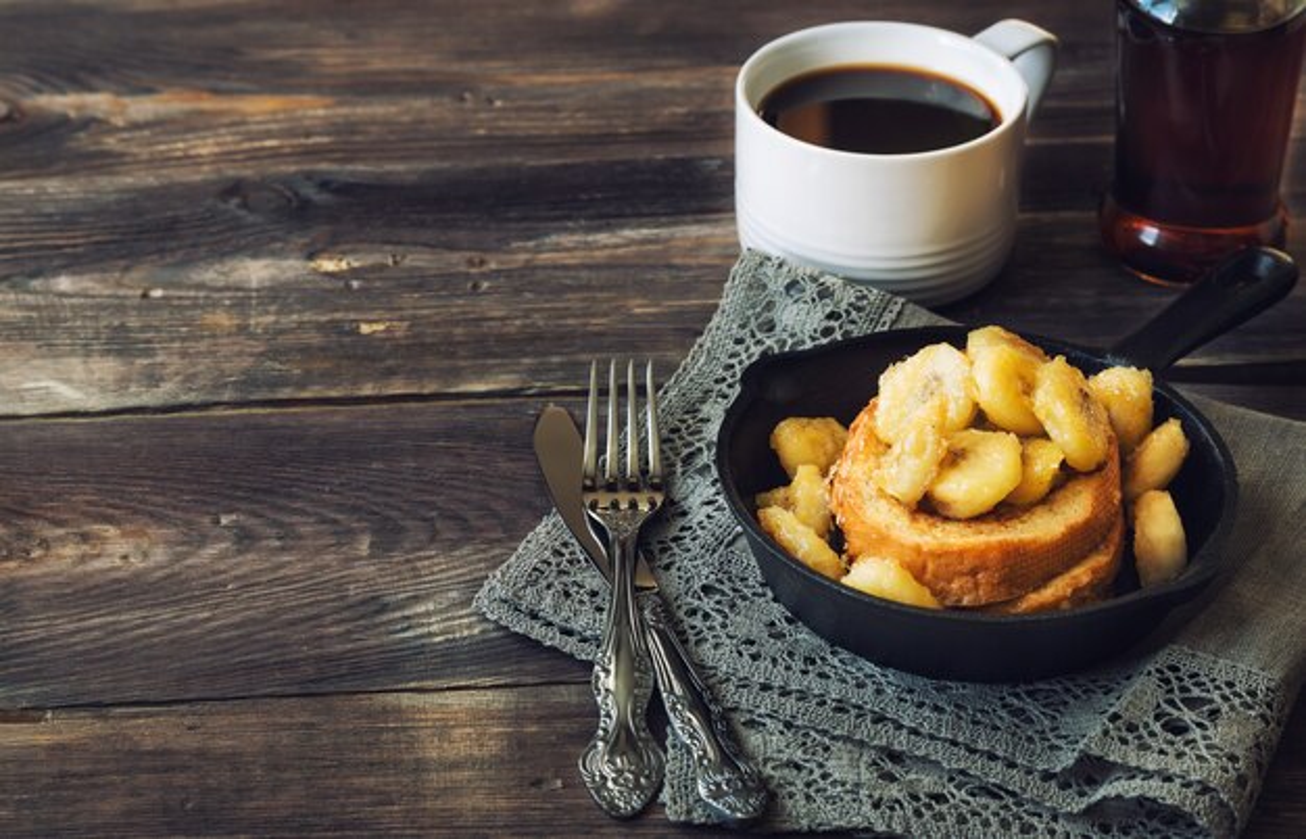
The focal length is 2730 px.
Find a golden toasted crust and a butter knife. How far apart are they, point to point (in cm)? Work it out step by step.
Golden toasted crust: pixel (975, 541), depth ~ 84.4 cm
Butter knife: pixel (664, 643), depth ~ 88.2 cm
Gap across the image ~ 10.2 cm
Depth gap = 88.2 - 84.4 = 3.8 cm
Distance = sqrt(gap across the image**2 + depth gap**2) = sqrt(10.2**2 + 3.8**2) = 10.9 cm
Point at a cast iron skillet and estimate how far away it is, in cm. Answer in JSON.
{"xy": [966, 629], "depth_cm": 82.1}
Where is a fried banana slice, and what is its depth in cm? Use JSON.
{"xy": [1071, 414], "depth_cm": 85.8}
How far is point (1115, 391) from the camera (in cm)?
89.8
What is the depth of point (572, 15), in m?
1.341
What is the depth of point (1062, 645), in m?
0.836
